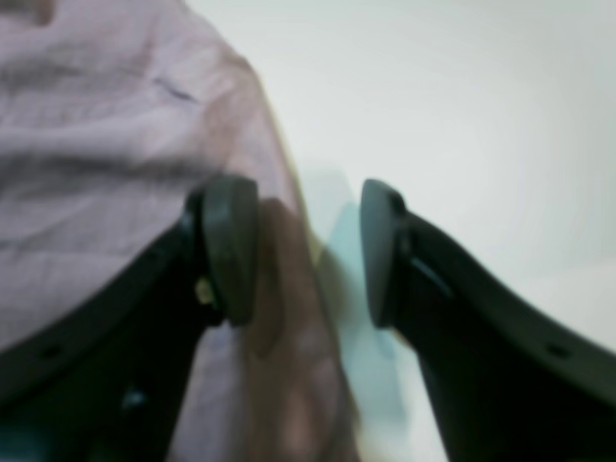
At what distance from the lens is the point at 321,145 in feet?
0.40

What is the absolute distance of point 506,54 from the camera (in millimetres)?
122

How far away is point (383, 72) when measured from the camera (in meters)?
0.12

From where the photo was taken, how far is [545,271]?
10.7 centimetres

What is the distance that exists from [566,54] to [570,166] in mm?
42

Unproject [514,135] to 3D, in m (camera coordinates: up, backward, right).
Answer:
(0.031, -0.116, 0.068)

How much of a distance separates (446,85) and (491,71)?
0.02m

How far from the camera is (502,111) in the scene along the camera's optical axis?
0.12m

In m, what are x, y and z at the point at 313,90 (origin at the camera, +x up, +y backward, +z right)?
(0.049, -0.123, 0.002)

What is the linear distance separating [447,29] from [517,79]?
3.0 cm

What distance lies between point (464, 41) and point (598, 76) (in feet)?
0.15

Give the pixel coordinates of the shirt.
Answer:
(37,180)

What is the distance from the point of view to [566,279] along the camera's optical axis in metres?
0.11

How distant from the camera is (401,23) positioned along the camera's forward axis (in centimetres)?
12.6

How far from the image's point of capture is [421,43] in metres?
0.12
